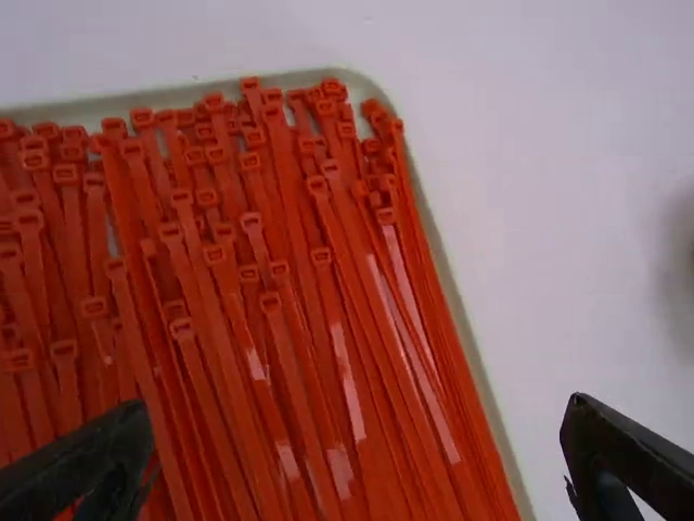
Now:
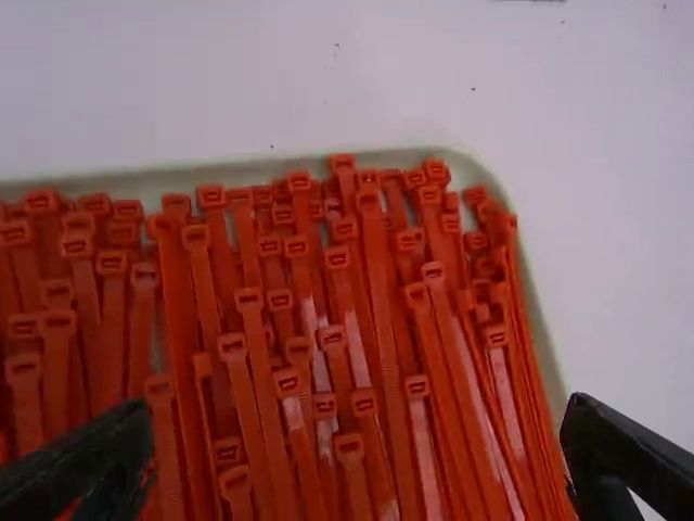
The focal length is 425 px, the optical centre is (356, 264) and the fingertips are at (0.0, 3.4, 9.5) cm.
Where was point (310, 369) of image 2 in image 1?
[234, 246]
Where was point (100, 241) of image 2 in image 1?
[54, 158]
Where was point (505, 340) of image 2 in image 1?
[393, 218]
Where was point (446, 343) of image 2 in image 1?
[344, 223]
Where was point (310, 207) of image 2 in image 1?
[227, 123]
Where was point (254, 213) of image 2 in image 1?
[180, 131]
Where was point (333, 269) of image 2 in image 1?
[247, 170]
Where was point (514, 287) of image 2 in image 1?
[402, 178]
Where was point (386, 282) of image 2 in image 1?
[292, 179]
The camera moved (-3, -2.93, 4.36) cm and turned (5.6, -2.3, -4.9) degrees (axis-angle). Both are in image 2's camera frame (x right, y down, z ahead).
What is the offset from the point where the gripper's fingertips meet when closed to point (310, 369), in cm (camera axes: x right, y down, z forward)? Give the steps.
In image 1: (234, 246)
Lens distortion: small
Corrected for the turn = (234, 246) rotated by (-5.6, 2.3, 4.9) degrees = (253, 278)
Parallax in y = 278 - 369 = -91 px
Pixels from centre = 278 - 264 = 14 px
Depth = (focal length × move down - pixels from centre × move ahead) / parallax = (425 × (-2.93) - 14 × 4.36) / (-91) = (-1245.25 - 61.04) / (-91) = -1306.29 / (-91) = 14.4 cm
Right of the camera = (x - centre x) × depth / focal length = (310 - 356) × 14.4 / 425 = -1.6 cm
Down from the camera = (y - centre y) × depth / focal length = (369 - 264) × 14.4 / 425 = 3.6 cm
From the fingertips = (right, down, depth) - fingertips = (-1.6, 3.6, 14.4) - (0.0, 3.4, 9.5) = (-1.6, 0.2, 4.9) cm
Would closing now pinch that exact spot? no
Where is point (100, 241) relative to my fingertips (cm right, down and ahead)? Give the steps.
In image 1: (54, 158)
Lens distortion: small
Corrected for the turn = (54, 158) rotated by (-5.6, 2.3, 4.9) degrees = (93, 180)
Parallax in y = 180 - 241 = -61 px
Pixels from centre = 180 - 264 = -84 px
Depth = (focal length × move down - pixels from centre × move ahead) / parallax = (425 × (-2.93) - (-84) × 4.36) / (-61) = (-1245.25 - (-366.24)) / (-61) = -879.01 / (-61) = 14.4 cm
Right of the camera = (x - centre x) × depth / focal length = (100 - 356) × 14.4 / 425 = -8.7 cm
Down from the camera = (y - centre y) × depth / focal length = (241 - 264) × 14.4 / 425 = -0.8 cm
From the fingertips = (right, down, depth) - fingertips = (-8.7, -0.8, 14.4) - (0.0, 3.4, 9.5) = (-8.7, -4.2, 4.9) cm
Would closing now pinch that exact spot? no
